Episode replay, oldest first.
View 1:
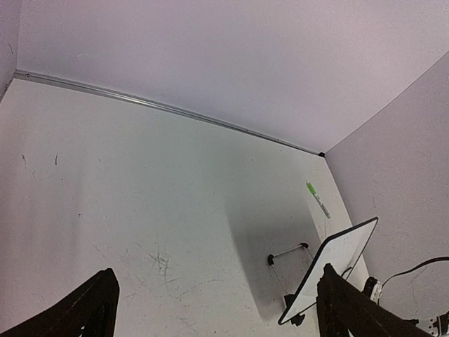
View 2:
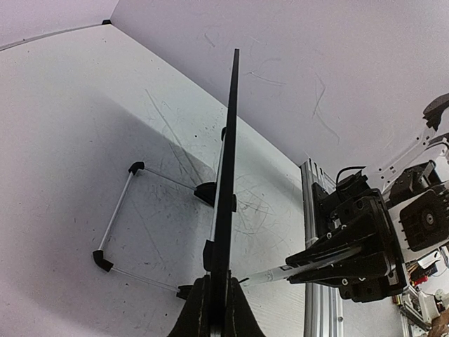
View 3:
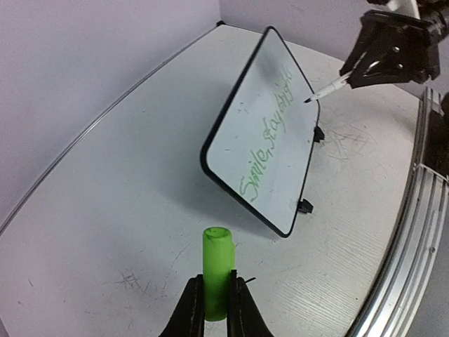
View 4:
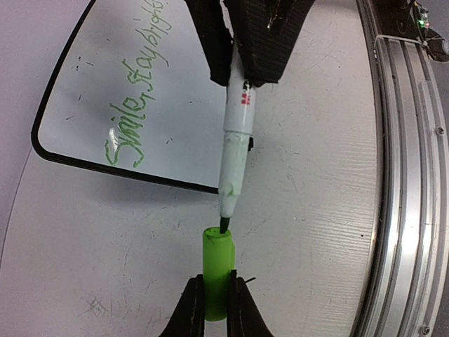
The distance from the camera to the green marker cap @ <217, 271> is 8.3 cm.
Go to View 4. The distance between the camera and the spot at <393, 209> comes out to 21.6 cm.
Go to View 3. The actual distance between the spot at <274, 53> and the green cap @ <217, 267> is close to 35.0 cm.
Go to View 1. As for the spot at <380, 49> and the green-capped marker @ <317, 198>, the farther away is the green-capped marker @ <317, 198>.
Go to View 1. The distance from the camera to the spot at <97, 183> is 38.5 cm.
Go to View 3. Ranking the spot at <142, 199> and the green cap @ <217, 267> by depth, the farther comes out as the spot at <142, 199>.
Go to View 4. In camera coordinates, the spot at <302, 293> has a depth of 22.5 cm.
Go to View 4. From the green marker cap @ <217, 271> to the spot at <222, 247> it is 1.1 cm.
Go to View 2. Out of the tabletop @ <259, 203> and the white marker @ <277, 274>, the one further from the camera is the tabletop.
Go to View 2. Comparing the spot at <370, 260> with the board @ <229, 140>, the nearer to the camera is the board @ <229, 140>.
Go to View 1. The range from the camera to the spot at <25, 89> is 37.6 cm.
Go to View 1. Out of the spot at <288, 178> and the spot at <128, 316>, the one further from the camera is the spot at <288, 178>.
